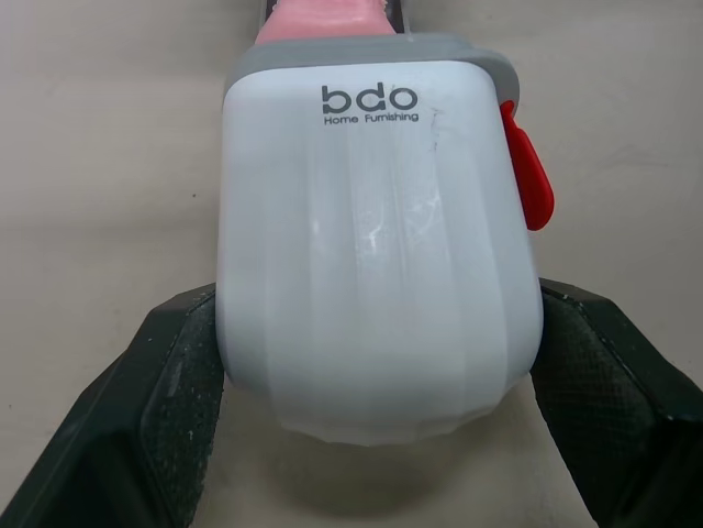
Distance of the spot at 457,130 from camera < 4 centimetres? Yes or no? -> No
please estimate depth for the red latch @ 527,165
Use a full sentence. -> Relative to the camera, the red latch @ 527,165 sits at a depth of 9.8 centimetres.
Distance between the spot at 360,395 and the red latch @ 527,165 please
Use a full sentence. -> As the crow flies, the spot at 360,395 to the red latch @ 527,165 is 6.5 centimetres.
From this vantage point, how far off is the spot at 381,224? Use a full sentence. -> The camera's distance to the spot at 381,224 comes out to 7.5 centimetres.
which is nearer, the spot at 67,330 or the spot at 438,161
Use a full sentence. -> Of the spot at 67,330 and the spot at 438,161, nearest the camera position is the spot at 438,161.
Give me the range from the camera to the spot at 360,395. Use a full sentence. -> By my estimate, the spot at 360,395 is 6.8 centimetres from the camera.
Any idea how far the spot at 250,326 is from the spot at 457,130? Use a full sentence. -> The real-world distance between the spot at 250,326 and the spot at 457,130 is approximately 5.3 centimetres.
